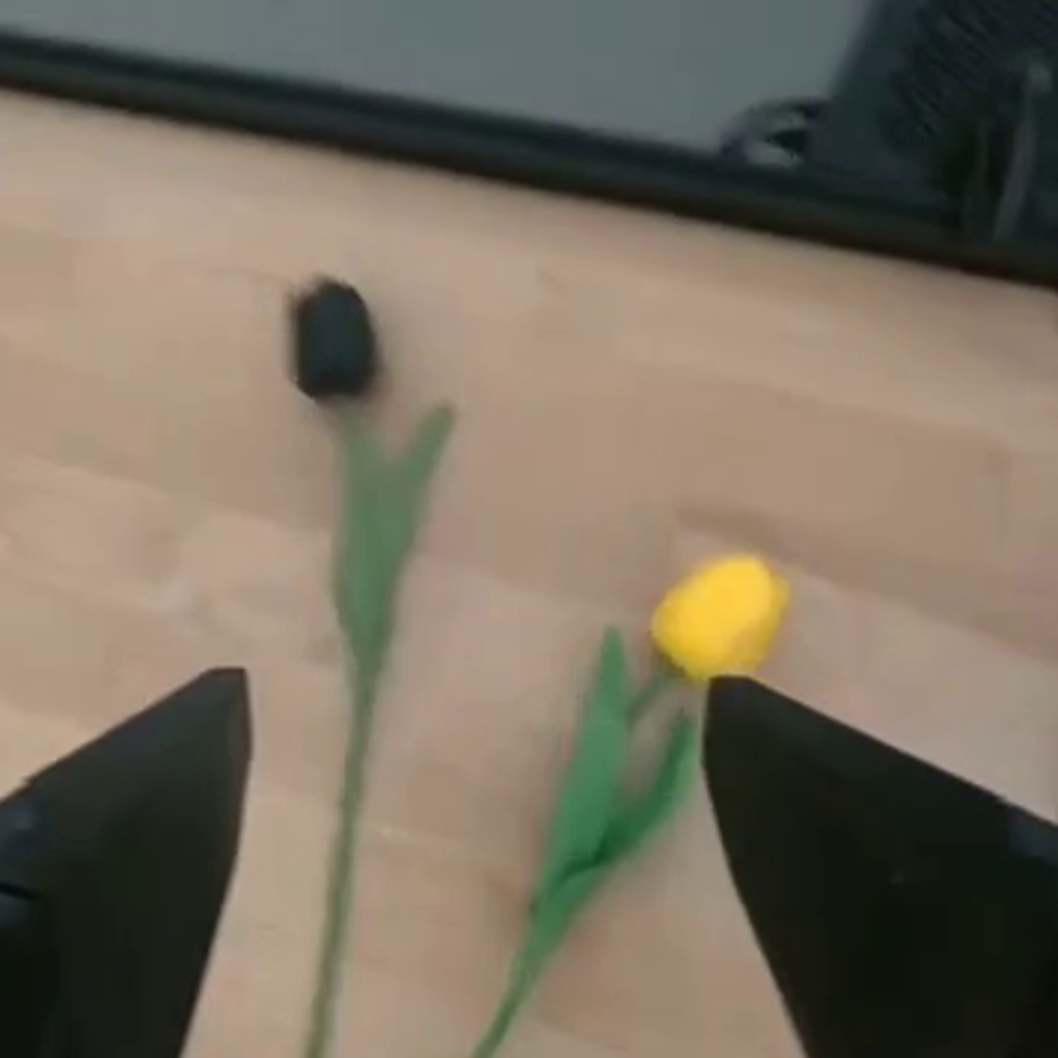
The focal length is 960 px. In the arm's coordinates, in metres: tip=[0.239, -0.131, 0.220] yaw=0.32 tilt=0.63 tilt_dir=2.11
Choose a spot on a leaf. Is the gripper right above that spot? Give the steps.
Leaf: pixel (583, 800)
Where the gripper would land: (532, 758)
Error right in the picture ≈ 0.017 m
Error up in the picture ≈ -0.015 m
Picture right, in the arm's axes = (cos(yaw), sin(yaw)) = (cos(0.32), sin(0.32)) = (0.949, 0.315)
Picture up, in the arm's axes = (-sin(yaw), cos(yaw)) = (-0.315, 0.949)
Move = error right * picture right + error up * picture up = 0.017 * (0.949, 0.315) + (-0.015) * (-0.315, 0.949) = (0.021, -0.009) m
New position = tip + move = (0.239, -0.131) + (0.021, -0.009) = (0.260, -0.140) m
Distance to move = sqrt(0.021^2 + (-0.009)^2) = 0.023 m
Lined up (within 0.02 m)? 0.023 >= 0.02, so no
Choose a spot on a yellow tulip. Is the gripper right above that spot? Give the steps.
Yellow tulip: pixel (717, 619)
Where the gripper would land: (532, 758)
Error right in the picture ≈ 0.062 m
Error up in the picture ≈ 0.043 m
Picture right, in the arm's axes = (cos(yaw), sin(yaw)) = (cos(0.32), sin(0.32)) = (0.949, 0.315)
Picture up, in the arm's axes = (-sin(yaw), cos(yaw)) = (-0.315, 0.949)
Move = error right * picture right + error up * picture up = 0.062 * (0.949, 0.315) + 0.043 * (-0.315, 0.949) = (0.045, 0.060) m
New position = tip + move = (0.239, -0.131) + (0.045, 0.060) = (0.284, -0.071) m
Distance to move = sqrt(0.045^2 + 0.060^2) = 0.075 m
Lined up (within 0.02 m)? 0.075 >= 0.02, so no
